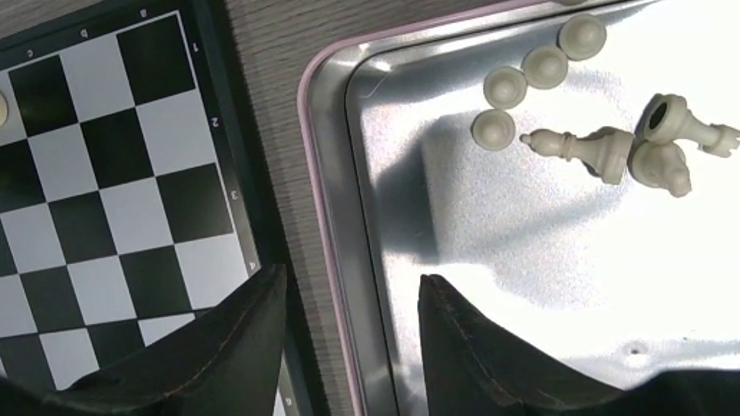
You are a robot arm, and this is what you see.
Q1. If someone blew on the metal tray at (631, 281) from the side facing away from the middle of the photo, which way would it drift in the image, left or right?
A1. left

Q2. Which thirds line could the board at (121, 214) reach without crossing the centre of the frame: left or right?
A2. left

